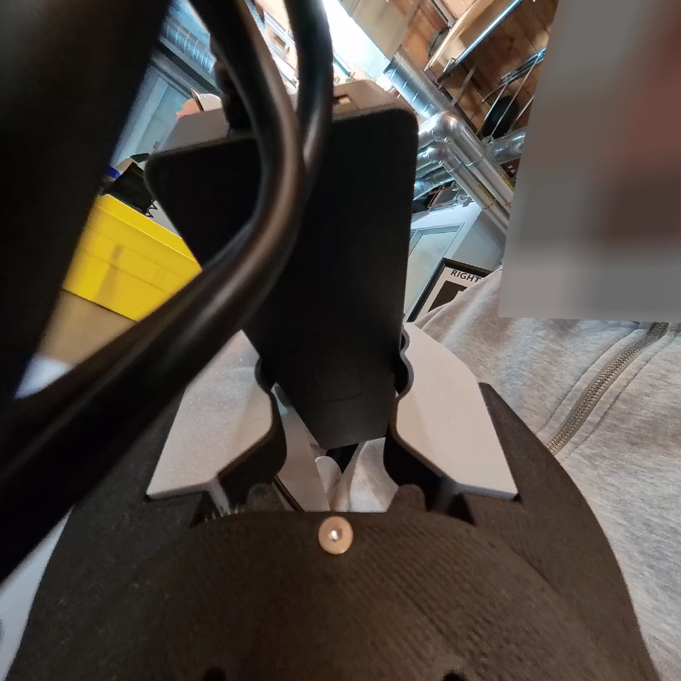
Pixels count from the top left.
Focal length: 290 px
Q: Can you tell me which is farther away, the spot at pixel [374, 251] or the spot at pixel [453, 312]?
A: the spot at pixel [453, 312]
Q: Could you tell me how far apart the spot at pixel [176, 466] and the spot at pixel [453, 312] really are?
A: 340mm
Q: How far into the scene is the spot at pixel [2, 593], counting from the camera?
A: 102mm
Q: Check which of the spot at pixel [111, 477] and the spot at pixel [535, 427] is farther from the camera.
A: the spot at pixel [535, 427]
